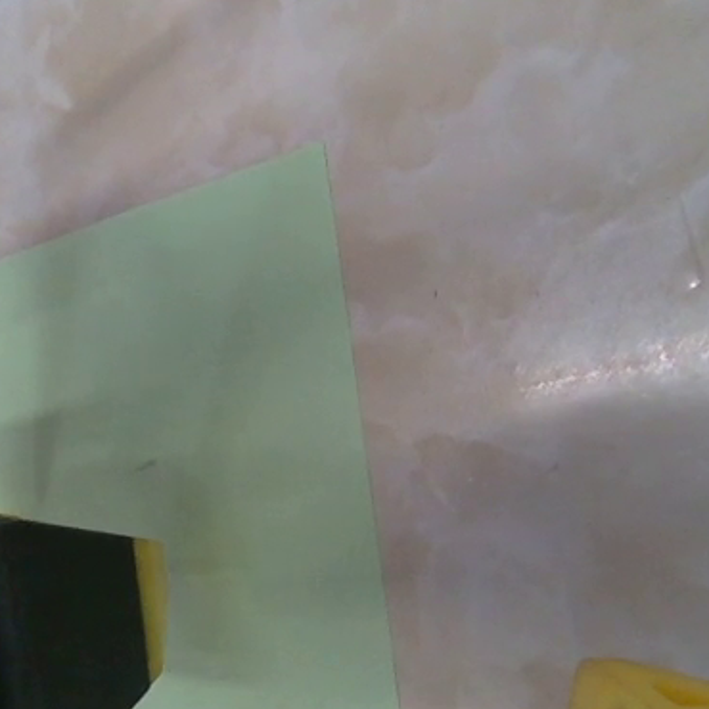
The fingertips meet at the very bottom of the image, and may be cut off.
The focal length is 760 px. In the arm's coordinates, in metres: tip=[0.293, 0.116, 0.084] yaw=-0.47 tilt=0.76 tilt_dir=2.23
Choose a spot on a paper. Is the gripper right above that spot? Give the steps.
Paper: at (140, 376)
Where the gripper would land: (510, 547)
Gap right in the picture ≈ -0.107 m
Gap up in the picture ≈ 0.027 m
Picture right, in the arm's axes = (cos(yaw), sin(yaw)) = (cos(-0.47), sin(-0.47)) = (0.892, -0.453)
Picture up, in the arm's axes = (-sin(yaw), cos(yaw)) = (0.453, 0.892)
Move = gap right · picture right + gap up · picture up = -0.107 · (0.892, -0.453) + 0.027 · (0.453, 0.892) = (-0.083, 0.073) m
Goal = tip + move = (0.293, 0.116) + (-0.083, 0.073) = (0.210, 0.189) m
Length of the move = √((-0.083)² + 0.073²) = 0.111 m
Lined up (within 0.02 m)? 0.111 ≥ 0.02, so no
